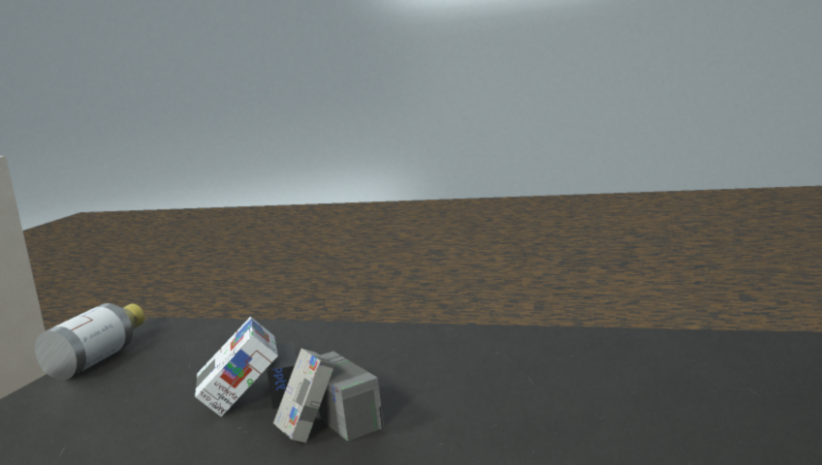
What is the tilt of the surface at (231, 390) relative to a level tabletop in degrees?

90°.

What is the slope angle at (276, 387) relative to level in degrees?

90°.

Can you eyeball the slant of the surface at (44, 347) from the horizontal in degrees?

90°.

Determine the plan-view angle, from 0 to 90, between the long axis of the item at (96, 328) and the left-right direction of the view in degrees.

69°.

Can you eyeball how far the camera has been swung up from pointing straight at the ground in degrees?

77°.

